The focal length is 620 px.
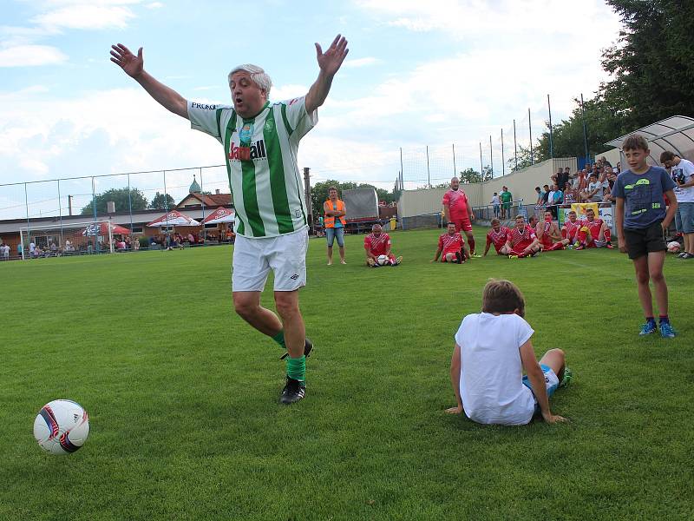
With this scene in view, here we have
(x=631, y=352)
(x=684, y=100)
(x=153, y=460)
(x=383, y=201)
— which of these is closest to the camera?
(x=153, y=460)

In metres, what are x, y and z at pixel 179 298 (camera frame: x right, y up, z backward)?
(-2.92, -0.66, -10.76)

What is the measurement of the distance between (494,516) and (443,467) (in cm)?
51

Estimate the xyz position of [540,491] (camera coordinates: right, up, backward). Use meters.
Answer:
(0.83, -1.00, -2.68)

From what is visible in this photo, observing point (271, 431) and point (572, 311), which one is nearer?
point (271, 431)

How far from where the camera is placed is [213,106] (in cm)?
455

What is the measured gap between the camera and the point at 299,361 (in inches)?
172

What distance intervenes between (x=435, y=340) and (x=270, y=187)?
243 cm

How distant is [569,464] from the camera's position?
2.93m

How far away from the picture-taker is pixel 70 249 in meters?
48.0

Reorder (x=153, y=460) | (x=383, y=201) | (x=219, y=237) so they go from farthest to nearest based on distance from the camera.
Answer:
(x=383, y=201) → (x=219, y=237) → (x=153, y=460)

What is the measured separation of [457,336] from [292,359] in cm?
128

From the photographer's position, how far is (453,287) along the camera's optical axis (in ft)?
32.1

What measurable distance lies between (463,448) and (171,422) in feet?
6.04

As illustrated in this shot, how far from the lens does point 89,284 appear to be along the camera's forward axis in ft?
49.1

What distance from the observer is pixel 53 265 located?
91.6ft

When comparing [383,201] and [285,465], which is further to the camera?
[383,201]

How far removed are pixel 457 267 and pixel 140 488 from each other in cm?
1080

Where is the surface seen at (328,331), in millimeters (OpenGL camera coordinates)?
(-203, -770, -6738)

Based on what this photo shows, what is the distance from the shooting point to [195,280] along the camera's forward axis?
14336mm

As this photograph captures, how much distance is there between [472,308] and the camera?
7.63m

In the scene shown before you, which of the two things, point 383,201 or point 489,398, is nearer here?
point 489,398

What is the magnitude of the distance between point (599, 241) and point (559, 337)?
11.9 m
